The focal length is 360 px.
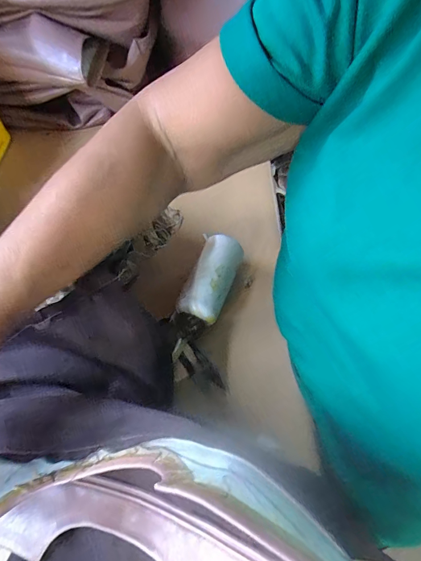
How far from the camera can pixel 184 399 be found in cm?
35.0

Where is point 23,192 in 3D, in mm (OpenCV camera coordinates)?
(-256, -120, 486)

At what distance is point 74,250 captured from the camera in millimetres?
242

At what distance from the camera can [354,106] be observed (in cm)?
21.3

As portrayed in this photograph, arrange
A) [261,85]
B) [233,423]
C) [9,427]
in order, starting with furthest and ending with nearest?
[233,423]
[9,427]
[261,85]

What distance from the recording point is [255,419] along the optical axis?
0.345 metres

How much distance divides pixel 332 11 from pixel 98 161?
165 millimetres

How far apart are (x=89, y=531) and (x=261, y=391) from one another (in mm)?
187

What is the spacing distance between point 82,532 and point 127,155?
293 mm

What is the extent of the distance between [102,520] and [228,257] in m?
0.256

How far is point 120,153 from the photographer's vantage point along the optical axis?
24.7 centimetres

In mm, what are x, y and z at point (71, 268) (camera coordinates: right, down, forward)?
(-96, -8, 247)

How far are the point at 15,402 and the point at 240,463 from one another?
0.671 ft

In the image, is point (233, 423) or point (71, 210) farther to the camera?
point (233, 423)

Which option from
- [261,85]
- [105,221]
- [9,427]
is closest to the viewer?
[261,85]

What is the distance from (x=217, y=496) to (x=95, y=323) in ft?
0.582

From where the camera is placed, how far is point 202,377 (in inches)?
14.24

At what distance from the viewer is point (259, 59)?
0.218m

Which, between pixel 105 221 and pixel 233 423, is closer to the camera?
pixel 105 221

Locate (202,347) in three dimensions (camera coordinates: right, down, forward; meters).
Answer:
(-0.009, 0.071, 0.376)

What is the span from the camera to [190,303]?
354 millimetres

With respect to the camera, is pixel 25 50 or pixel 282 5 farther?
pixel 25 50

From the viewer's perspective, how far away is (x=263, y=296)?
0.395 metres
